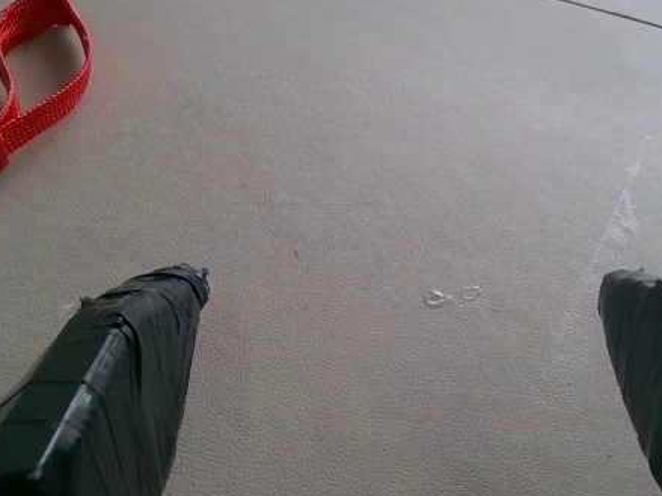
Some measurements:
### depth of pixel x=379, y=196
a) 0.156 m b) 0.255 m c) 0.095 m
a)

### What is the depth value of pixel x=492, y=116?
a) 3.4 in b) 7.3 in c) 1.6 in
b)

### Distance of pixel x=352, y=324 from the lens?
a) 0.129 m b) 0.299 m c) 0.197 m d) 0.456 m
a)

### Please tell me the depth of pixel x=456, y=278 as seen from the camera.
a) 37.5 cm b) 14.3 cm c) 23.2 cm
b)

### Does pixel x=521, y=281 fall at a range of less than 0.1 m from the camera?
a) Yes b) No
b)

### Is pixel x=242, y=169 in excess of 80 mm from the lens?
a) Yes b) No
a)

